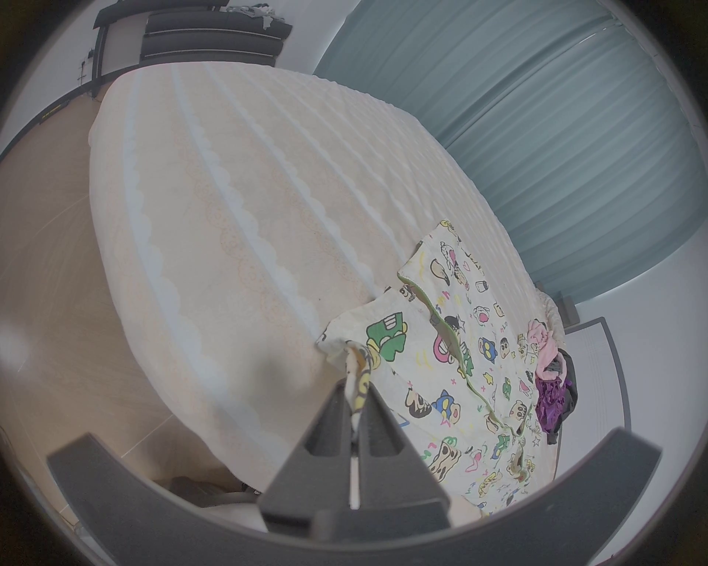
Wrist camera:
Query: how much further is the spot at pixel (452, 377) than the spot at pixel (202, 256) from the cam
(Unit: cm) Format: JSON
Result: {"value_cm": 8}
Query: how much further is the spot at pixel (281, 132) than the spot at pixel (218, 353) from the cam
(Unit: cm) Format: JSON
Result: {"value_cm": 11}
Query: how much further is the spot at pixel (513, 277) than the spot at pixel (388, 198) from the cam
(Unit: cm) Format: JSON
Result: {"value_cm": 35}
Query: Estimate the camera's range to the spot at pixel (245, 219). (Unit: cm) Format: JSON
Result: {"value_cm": 14}
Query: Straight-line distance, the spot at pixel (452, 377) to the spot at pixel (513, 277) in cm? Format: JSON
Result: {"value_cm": 69}
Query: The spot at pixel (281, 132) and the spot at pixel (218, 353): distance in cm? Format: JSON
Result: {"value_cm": 28}
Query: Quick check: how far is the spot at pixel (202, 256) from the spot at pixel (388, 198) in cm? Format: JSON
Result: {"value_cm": 26}
